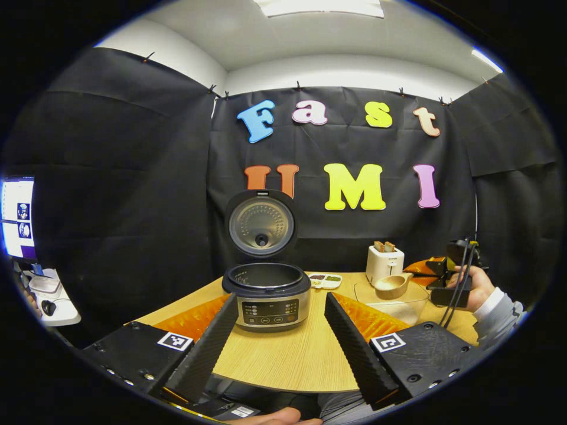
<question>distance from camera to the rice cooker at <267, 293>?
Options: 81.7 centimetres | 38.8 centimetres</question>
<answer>38.8 centimetres</answer>
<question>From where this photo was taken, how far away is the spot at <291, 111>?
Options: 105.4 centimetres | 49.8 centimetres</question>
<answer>105.4 centimetres</answer>
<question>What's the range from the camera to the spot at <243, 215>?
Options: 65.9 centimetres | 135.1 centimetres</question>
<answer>65.9 centimetres</answer>
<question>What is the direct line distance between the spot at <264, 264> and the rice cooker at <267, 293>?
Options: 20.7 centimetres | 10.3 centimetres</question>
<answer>20.7 centimetres</answer>
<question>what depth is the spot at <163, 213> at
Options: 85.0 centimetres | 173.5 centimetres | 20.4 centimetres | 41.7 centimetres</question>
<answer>85.0 centimetres</answer>
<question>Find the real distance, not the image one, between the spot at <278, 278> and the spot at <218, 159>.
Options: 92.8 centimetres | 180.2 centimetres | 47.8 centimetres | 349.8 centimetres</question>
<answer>92.8 centimetres</answer>
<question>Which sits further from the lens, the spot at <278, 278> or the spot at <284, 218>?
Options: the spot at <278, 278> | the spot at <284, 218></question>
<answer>the spot at <284, 218></answer>
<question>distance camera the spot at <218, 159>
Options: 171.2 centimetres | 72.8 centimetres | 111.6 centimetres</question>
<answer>111.6 centimetres</answer>
